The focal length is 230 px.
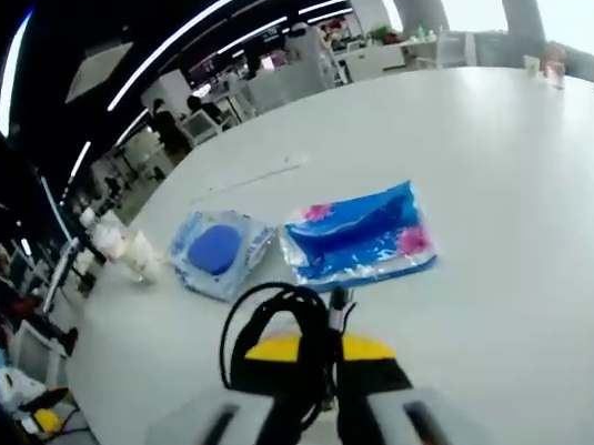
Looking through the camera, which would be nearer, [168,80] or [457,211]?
[457,211]

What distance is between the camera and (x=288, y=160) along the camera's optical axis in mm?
443

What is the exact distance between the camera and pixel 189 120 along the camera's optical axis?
2490 mm

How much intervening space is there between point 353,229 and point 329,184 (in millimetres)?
128

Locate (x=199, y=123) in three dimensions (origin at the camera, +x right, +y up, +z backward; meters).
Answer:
(-1.214, 1.212, -2.502)

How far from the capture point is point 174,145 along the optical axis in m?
3.16

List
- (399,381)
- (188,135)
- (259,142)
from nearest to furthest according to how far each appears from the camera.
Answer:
(399,381), (259,142), (188,135)

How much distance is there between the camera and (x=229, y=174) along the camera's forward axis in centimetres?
53.6

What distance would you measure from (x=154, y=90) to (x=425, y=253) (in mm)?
6257

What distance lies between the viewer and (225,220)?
1.128ft

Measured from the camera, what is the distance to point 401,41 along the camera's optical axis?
204.8 centimetres

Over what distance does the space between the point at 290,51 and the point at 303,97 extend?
5.057 ft

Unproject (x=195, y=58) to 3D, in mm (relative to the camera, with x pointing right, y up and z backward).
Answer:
(-2467, 3867, -4096)

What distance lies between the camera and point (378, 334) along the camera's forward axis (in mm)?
153

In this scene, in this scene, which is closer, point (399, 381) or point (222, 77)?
point (399, 381)

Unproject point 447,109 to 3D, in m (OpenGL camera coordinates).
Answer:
(0.297, 0.236, -0.357)

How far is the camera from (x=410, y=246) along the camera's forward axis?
0.19m

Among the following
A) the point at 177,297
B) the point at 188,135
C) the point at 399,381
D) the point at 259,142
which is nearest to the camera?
the point at 399,381

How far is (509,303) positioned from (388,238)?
4.96 inches

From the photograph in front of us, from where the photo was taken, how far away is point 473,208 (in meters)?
0.19

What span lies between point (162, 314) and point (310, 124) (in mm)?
520

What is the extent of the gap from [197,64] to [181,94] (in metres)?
2.44

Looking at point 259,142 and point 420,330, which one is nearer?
point 420,330
